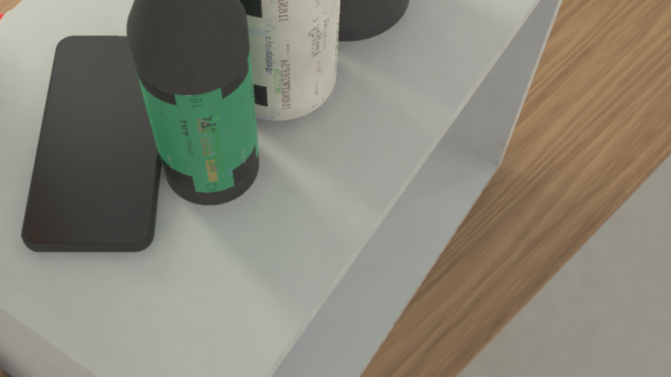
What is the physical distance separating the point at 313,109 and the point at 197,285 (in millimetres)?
126

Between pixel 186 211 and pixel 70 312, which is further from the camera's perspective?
pixel 186 211

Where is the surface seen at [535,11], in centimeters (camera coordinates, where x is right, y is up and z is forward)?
(15.7, 13.9, 67.8)

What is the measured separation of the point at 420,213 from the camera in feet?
2.740

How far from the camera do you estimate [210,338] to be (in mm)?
443

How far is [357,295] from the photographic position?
2.594 ft

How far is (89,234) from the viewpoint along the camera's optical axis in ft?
1.513

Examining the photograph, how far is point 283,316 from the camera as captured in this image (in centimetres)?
45.0

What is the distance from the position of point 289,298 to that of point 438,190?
417 mm

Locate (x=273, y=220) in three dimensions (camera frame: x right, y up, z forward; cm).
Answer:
(-3.4, -1.8, 47.8)

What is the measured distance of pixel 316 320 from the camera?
0.777 metres

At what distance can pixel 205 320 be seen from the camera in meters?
0.447

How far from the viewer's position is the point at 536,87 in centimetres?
93.2

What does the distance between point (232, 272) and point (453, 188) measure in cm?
42.7

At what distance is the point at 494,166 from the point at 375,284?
0.179 m

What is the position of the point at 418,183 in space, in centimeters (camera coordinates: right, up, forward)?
(8.2, 0.5, 85.2)

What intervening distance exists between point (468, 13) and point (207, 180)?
21.4cm

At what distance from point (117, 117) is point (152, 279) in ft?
0.338

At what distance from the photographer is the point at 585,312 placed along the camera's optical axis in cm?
156.1
